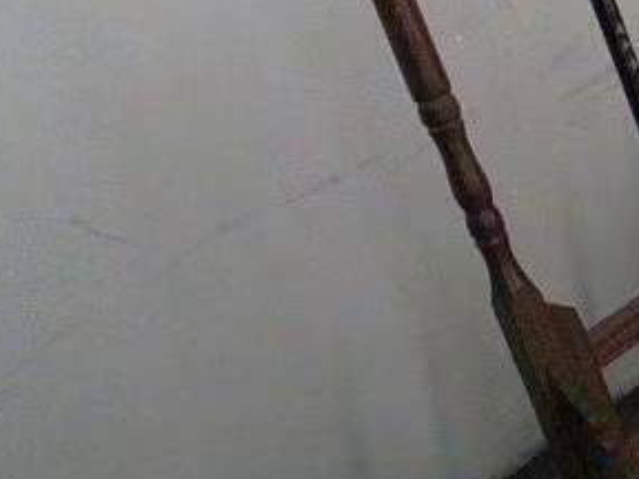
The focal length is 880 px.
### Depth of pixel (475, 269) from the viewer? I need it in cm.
about 38.4 centimetres

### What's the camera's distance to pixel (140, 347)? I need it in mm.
about 354 millimetres

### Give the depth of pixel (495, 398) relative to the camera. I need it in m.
about 0.397 metres

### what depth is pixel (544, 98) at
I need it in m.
about 0.391 metres

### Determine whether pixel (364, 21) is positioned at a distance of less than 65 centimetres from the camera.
yes

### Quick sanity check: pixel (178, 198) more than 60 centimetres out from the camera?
no

